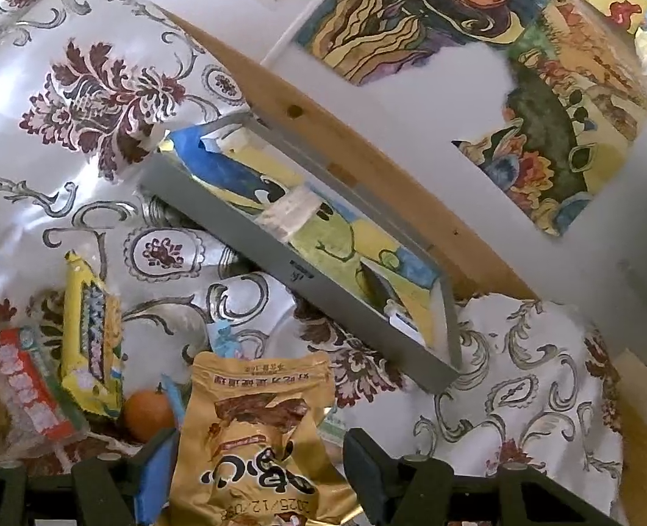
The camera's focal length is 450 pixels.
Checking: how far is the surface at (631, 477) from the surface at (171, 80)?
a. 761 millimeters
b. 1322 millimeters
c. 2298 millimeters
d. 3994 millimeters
a.

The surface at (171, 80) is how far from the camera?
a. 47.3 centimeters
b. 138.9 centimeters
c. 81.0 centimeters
a.

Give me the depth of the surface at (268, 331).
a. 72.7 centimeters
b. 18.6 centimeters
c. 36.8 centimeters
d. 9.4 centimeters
c.

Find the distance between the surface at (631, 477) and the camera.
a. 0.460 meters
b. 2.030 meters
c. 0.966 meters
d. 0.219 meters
a.

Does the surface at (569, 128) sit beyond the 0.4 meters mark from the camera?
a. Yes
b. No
a.

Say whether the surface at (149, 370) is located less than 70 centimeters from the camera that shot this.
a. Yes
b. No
a.

